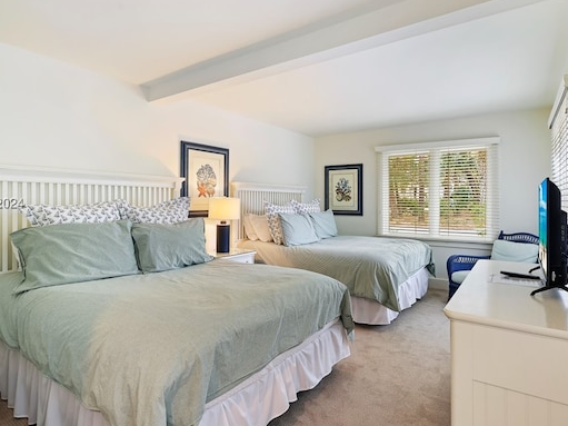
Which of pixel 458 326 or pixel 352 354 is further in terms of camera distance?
pixel 352 354

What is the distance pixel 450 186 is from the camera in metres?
4.61

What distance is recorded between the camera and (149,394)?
120cm

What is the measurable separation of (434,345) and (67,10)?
141 inches

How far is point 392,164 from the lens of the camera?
200 inches

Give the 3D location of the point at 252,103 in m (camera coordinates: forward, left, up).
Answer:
(3.90, 0.36, 1.26)

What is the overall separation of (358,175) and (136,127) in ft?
11.0

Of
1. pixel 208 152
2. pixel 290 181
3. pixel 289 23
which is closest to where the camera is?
pixel 289 23

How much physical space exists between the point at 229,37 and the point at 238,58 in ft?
0.87

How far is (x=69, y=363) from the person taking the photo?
4.85ft

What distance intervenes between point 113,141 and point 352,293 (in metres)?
2.66

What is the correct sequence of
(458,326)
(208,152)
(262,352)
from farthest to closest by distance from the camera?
(208,152) → (262,352) → (458,326)

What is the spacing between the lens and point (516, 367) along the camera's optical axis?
1049 mm

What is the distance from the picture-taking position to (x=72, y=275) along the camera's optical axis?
2086mm

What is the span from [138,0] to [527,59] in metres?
2.82

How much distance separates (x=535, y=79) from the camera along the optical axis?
303cm

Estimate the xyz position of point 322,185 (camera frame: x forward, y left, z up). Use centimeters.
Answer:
(575, -66, 47)

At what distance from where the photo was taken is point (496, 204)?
14.0 feet

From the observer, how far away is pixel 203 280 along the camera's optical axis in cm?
220

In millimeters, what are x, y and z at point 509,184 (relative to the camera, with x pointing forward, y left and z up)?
(4192, -2844, 364)

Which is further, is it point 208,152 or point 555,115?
point 208,152

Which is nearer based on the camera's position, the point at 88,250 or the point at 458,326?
the point at 458,326

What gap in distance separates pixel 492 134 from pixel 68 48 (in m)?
4.60
